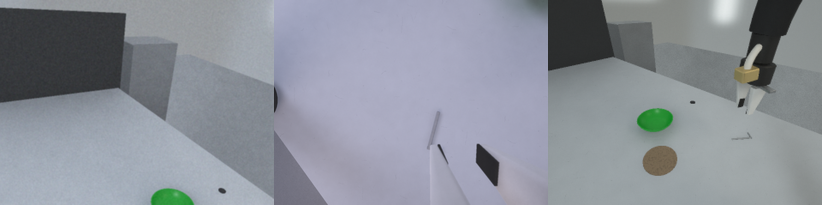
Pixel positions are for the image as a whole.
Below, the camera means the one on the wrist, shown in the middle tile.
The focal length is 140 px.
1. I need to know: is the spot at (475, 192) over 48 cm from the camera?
no
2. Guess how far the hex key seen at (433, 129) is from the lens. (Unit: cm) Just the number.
22.0
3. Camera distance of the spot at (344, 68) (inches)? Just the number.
8.5
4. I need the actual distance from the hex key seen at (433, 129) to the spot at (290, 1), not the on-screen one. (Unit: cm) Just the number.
29.1
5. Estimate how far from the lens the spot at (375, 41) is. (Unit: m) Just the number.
0.210
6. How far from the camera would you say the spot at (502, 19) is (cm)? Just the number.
20.1
